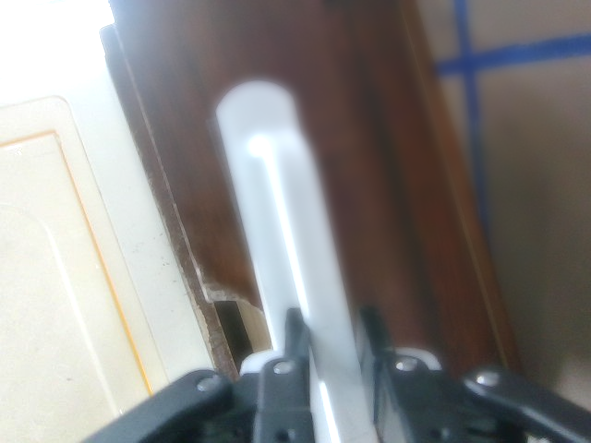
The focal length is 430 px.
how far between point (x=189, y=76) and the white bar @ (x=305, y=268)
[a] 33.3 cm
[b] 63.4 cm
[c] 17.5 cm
[c] 17.5 cm
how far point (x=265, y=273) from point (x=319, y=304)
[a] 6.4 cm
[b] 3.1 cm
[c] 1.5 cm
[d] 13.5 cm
[b] 3.1 cm
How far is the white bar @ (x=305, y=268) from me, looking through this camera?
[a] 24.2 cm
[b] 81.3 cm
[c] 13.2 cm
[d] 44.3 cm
[c] 13.2 cm
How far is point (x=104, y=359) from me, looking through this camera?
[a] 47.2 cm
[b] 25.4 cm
[b] 25.4 cm
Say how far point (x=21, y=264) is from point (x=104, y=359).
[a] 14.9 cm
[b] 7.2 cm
[b] 7.2 cm
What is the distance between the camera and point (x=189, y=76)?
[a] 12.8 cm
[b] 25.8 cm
[b] 25.8 cm
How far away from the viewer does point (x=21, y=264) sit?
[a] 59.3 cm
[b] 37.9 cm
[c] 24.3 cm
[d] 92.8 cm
[c] 24.3 cm
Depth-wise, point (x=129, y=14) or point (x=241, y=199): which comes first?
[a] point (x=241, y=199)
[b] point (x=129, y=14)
[a] point (x=241, y=199)
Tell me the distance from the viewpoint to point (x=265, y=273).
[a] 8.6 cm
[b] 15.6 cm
[b] 15.6 cm
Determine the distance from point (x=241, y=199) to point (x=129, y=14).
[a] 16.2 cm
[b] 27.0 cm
[a] 16.2 cm
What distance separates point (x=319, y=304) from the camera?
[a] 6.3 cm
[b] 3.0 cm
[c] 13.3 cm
[c] 13.3 cm
